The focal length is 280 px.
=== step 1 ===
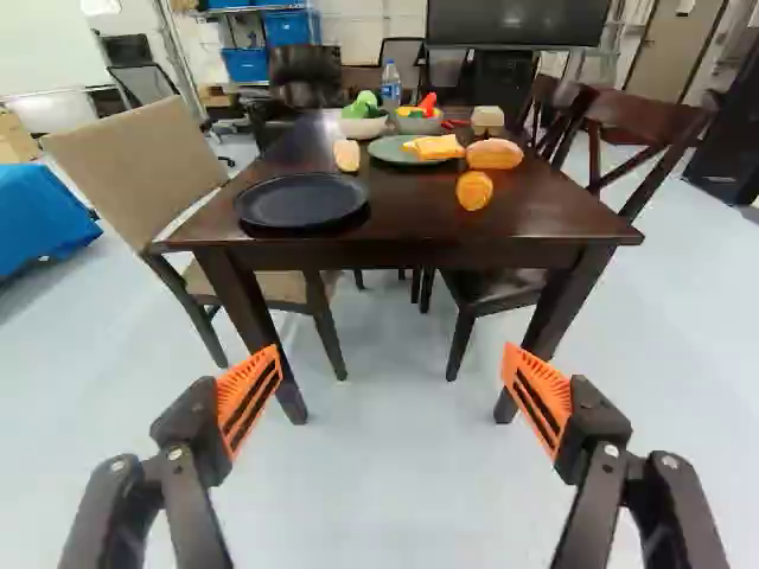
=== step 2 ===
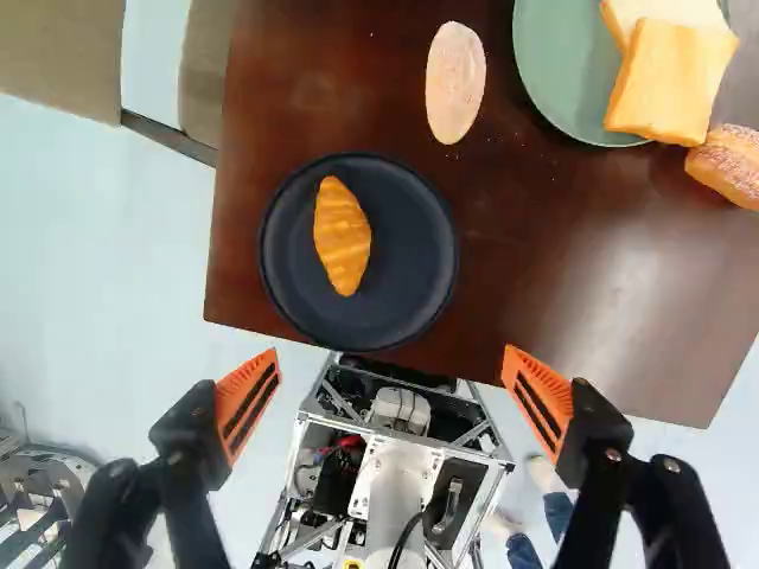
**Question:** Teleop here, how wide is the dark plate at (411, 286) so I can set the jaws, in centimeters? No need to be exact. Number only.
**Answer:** 25

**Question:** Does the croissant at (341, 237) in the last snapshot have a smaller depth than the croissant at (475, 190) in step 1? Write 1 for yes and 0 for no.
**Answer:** 1

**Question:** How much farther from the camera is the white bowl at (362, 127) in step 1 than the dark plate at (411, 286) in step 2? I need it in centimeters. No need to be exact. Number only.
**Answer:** 47

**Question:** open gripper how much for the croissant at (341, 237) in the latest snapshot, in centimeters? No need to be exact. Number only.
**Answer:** 7

